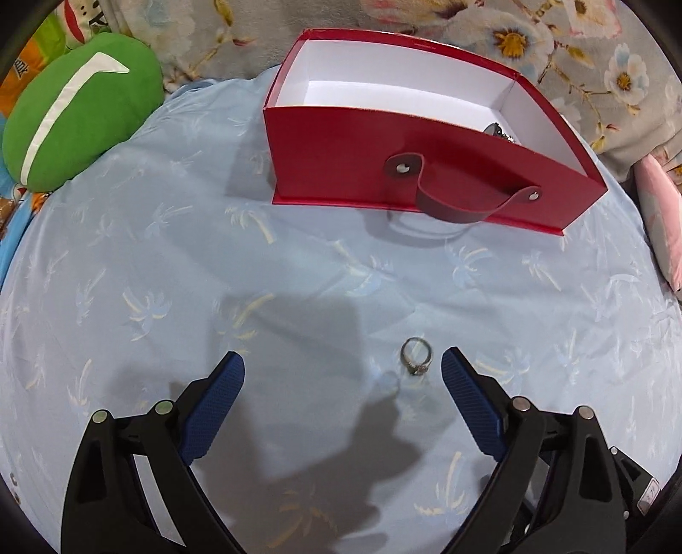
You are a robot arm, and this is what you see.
Prompt: Which is nearer to us in this shot, point 313,433 or point 377,70?
Response: Point 313,433.

Prompt: In the actual world, point 362,113 is how far from point 313,433 in centimetres?
Response: 19 centimetres.

Prompt: Can you tell how far point 483,90 is from the camera in centimetres?
Response: 29 centimetres.

Prompt: Camera-to-point 372,238 range in centimetres?
Response: 20 centimetres.

Prompt: Who is nearer to the camera, point 456,268 or point 362,113?
Response: Point 362,113.

Prompt: Work out how far point 313,418 is from the camera's viewpoint. Report lengths in centimetres.
Response: 13 centimetres.

